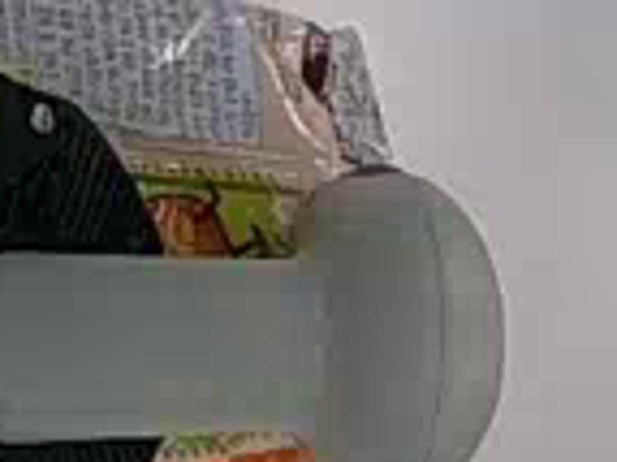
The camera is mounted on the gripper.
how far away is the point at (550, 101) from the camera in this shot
around 448 mm
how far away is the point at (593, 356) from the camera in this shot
around 416 mm
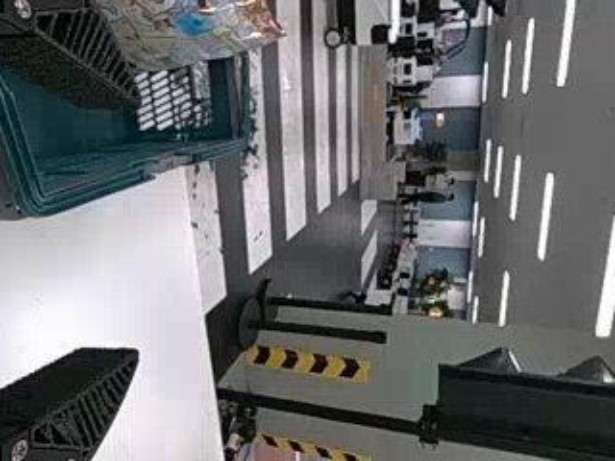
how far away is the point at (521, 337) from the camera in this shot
around 2806 mm
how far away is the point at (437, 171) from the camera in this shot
around 13984 mm
